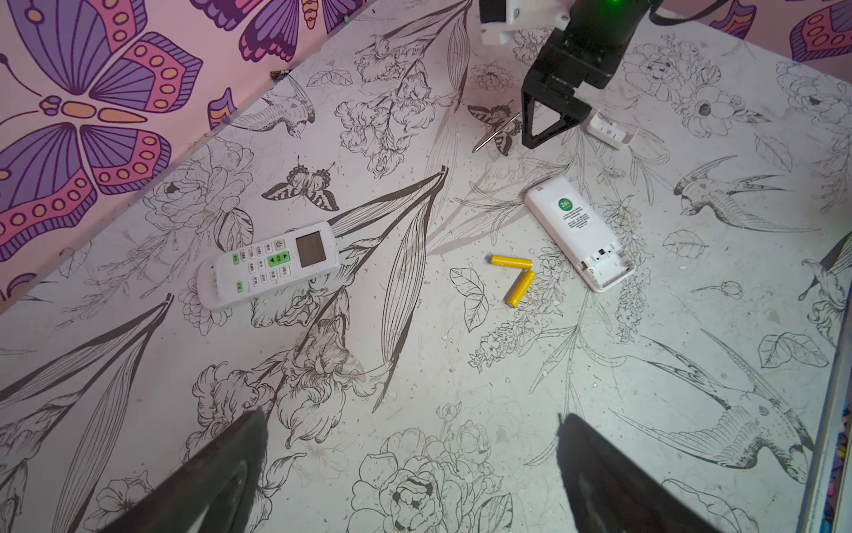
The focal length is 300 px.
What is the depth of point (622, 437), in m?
0.271
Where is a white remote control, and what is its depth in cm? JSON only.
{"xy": [578, 231], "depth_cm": 32.5}
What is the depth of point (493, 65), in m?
0.445
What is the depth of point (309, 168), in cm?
38.3
